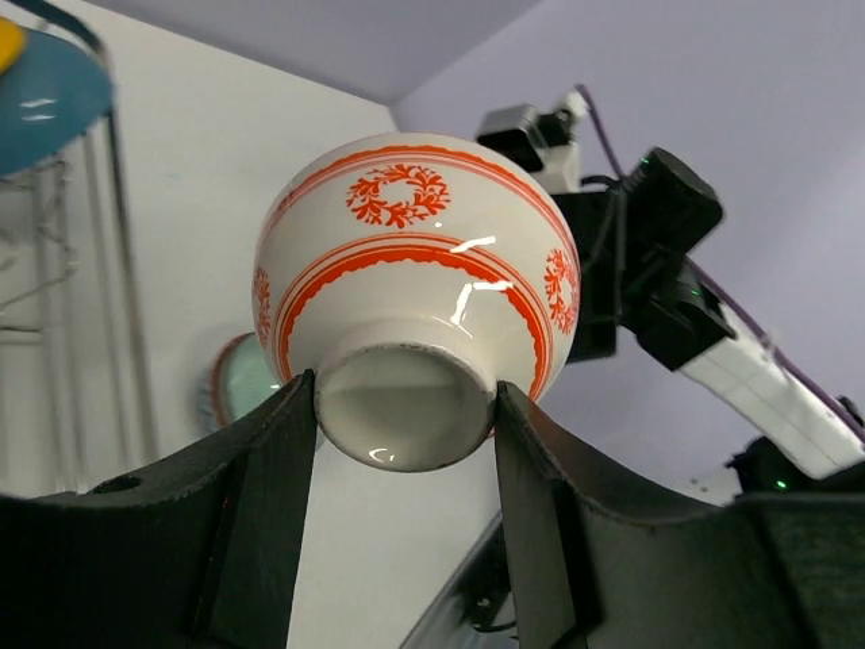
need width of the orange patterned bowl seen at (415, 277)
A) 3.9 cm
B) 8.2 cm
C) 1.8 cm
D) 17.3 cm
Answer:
B
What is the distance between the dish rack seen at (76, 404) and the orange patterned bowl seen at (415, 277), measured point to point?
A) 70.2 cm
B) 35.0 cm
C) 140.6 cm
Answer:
B
